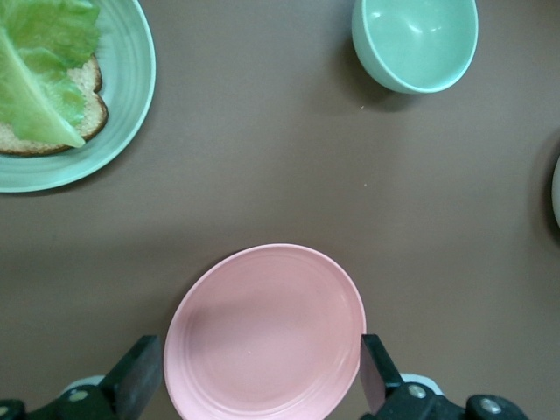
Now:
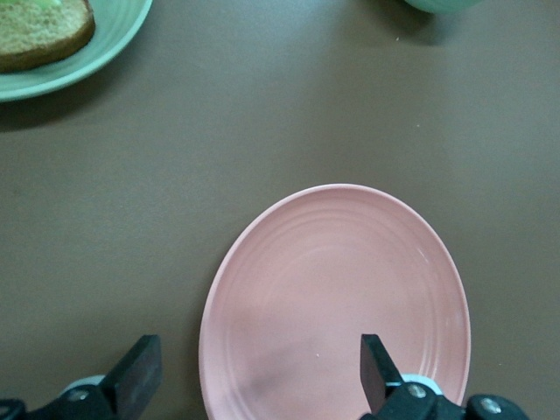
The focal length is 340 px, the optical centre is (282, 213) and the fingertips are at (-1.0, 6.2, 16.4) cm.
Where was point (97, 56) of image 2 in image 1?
[110, 142]
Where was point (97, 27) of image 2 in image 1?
[109, 115]
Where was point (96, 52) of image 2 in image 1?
[109, 136]
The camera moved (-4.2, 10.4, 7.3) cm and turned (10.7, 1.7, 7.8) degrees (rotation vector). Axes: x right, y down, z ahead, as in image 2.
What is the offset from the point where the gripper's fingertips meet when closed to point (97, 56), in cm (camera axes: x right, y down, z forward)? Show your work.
Same point in image 1: (110, 142)
Lens distortion: small
Corrected for the turn = (110, 142) rotated by (-10.7, -1.7, -7.8) degrees = (96, 230)
Parallax in y = 230 - 56 = 174 px
Pixels from centre = 230 - 213 = 17 px
Depth = (focal length * move down - pixels from centre * move ahead) / parallax = (340 * 10.4 - 17 * 7.3) / 174 = (3536 - 124.1) / 174 = 3411.9 / 174 = 19.6 cm
Right of the camera ~ -10.8 cm
Down from the camera ~ -9.2 cm
From the fingertips = (right, down, depth) - fingertips = (-10.8, -9.2, 19.6) - (-1.0, 6.2, 16.4) = (-9.8, -15.4, 3.2) cm
Between the fingers? no
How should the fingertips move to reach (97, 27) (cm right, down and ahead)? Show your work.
Same point in image 1: (109, 115)
Lens distortion: small
Corrected for the turn = (109, 115) rotated by (-10.7, -1.7, -7.8) degrees = (94, 204)
Parallax in y = 204 - 27 = 177 px
Pixels from centre = 204 - 213 = -9 px
Depth = (focal length * move down - pixels from centre * move ahead) / parallax = (340 * 10.4 - (-9) * 7.3) / 177 = (3536 - (-65.7)) / 177 = 3601.7 / 177 = 20.3 cm
Right of the camera ~ -11.1 cm
Down from the camera ~ -11.2 cm
From the fingertips = (right, down, depth) - fingertips = (-11.1, -11.2, 20.3) - (-1.0, 6.2, 16.4) = (-10.1, -17.4, 3.9) cm
Between the fingers? no
